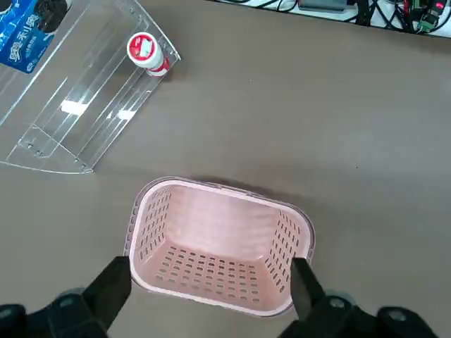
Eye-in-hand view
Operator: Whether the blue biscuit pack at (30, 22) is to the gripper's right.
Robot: no
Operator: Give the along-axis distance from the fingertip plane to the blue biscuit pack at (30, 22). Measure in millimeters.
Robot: approx. 207 millimeters
